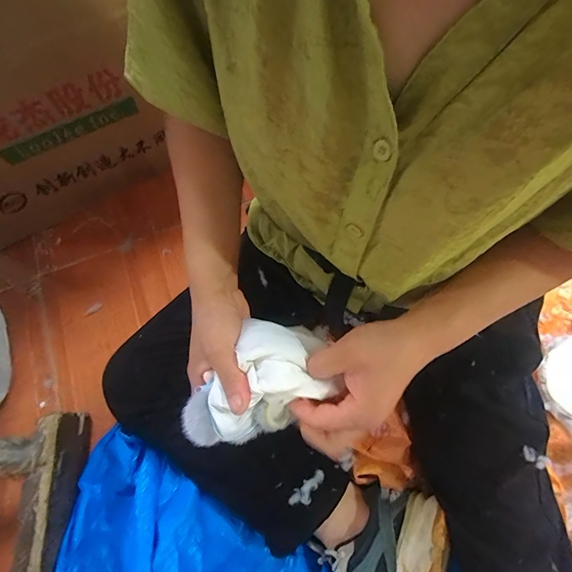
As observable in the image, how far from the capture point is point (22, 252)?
27.72 inches

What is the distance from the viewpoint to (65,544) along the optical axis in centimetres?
46.1

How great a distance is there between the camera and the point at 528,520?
1.306 ft

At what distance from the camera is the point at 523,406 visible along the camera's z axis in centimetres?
42.1

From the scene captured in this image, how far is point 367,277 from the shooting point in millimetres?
294

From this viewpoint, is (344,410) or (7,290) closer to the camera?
(344,410)

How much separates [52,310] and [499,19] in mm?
723

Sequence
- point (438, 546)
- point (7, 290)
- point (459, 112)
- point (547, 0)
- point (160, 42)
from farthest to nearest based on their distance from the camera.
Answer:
point (7, 290) > point (438, 546) > point (160, 42) > point (459, 112) > point (547, 0)

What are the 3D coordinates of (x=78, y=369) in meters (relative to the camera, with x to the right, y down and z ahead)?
(-0.362, 0.146, 0.597)

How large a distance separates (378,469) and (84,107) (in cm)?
68.1

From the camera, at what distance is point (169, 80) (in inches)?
10.53

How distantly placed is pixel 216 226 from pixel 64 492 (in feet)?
1.467

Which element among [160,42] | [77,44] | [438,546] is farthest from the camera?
[77,44]

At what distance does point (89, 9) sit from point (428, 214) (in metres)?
0.505

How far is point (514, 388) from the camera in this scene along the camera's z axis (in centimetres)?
42.2

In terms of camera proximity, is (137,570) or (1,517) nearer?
(137,570)

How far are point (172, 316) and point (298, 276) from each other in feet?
0.630

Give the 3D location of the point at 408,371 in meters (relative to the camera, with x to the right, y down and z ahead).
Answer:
(0.100, 0.070, 0.287)

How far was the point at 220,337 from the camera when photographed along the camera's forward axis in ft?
1.011

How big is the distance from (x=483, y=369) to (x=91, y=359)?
1.997 ft

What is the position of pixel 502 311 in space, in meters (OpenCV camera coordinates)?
(0.186, 0.022, 0.303)

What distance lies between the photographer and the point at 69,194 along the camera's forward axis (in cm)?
65.0

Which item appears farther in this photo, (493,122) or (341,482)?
(341,482)
